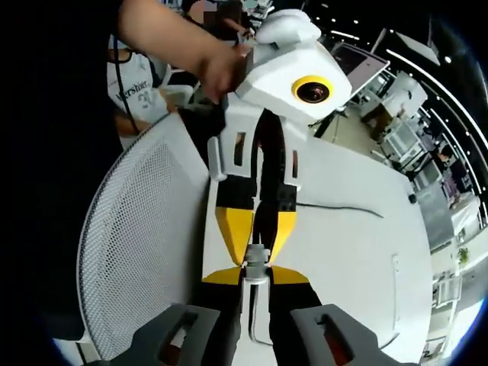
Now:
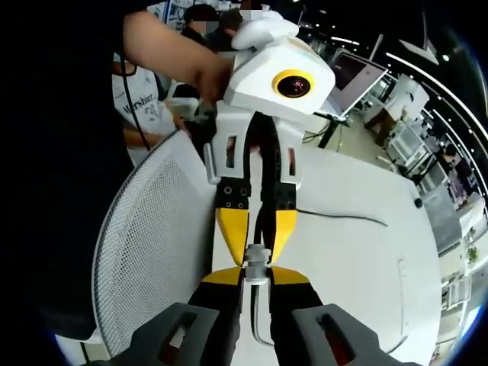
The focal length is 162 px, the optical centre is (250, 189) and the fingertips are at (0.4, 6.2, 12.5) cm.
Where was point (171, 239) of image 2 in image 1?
[161, 227]
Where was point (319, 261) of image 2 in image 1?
[315, 255]
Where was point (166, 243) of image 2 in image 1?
[155, 232]
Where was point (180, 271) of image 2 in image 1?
[170, 263]
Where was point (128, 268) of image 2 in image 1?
[114, 259]
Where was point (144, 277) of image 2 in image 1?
[131, 270]
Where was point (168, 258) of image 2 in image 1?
[157, 248]
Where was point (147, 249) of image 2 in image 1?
[134, 239]
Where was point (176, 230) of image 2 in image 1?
[166, 219]
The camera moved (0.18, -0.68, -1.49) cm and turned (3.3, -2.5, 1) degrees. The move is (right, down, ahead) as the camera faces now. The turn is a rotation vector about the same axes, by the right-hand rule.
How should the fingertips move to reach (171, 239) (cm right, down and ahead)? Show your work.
In image 1: (161, 227)
Lens distortion: too large to triangulate
Depth by eye ≈ 23.1 cm
Right of the camera ≈ -12.8 cm
Down from the camera ≈ 8.1 cm
From the fingertips = (right, down, depth) - fingertips = (-12.8, 8.1, 23.1) - (0.4, 6.2, 12.5) = (-13.2, 1.9, 10.6) cm
Would closing now pinch that exact spot? no
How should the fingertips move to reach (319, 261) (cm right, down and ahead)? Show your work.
In image 1: (315, 255)
Lens distortion: too large to triangulate
Depth by eye ≈ 30.2 cm
Right of the camera ≈ 14.9 cm
Down from the camera ≈ 15.7 cm
From the fingertips = (right, down, depth) - fingertips = (14.9, 15.7, 30.2) - (0.4, 6.2, 12.5) = (14.5, 9.5, 17.7) cm
Would closing now pinch that exact spot? no
